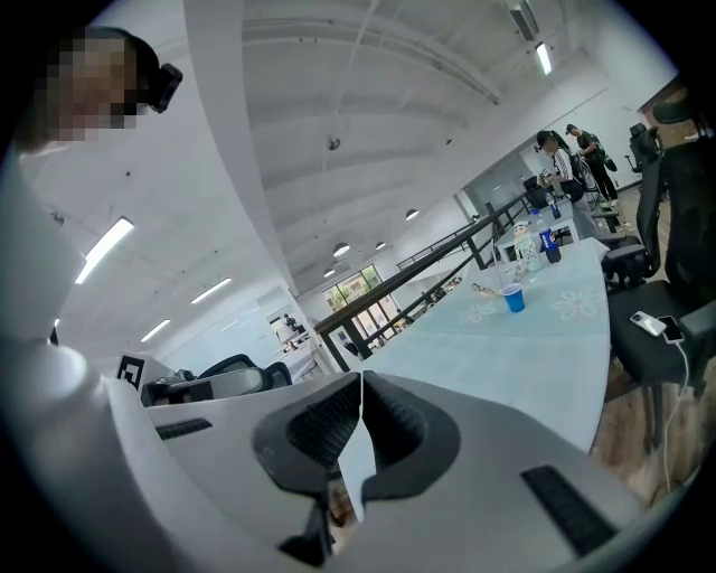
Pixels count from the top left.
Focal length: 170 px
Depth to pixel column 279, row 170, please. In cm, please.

262.1 centimetres

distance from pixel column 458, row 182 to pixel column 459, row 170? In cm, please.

39.7 centimetres

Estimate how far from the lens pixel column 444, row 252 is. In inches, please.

51.7 inches

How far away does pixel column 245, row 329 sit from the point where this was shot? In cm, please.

468.2 centimetres

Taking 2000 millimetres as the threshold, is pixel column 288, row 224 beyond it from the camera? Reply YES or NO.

YES

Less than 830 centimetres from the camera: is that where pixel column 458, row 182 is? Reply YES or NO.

YES

